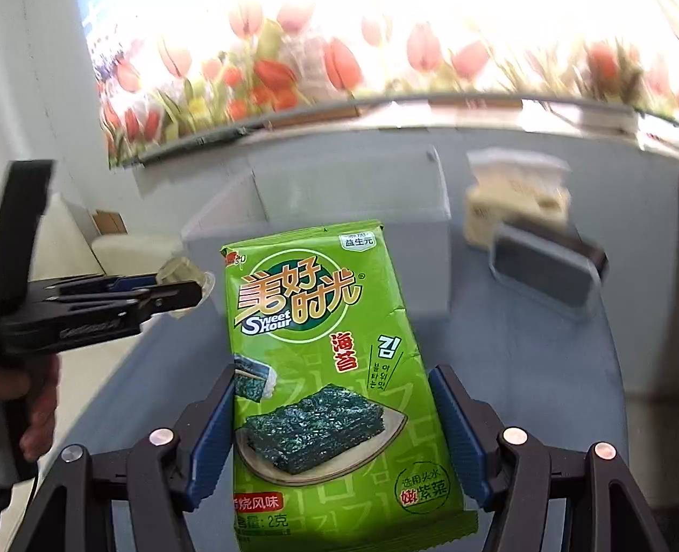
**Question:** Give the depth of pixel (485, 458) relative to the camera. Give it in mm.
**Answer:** 64

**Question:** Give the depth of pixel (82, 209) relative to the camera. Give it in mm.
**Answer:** 1111

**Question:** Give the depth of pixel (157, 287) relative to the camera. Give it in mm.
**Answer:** 192

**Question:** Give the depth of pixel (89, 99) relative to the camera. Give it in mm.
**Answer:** 747

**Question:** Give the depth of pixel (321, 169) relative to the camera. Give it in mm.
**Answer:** 474

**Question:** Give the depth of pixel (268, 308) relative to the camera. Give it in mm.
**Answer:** 120

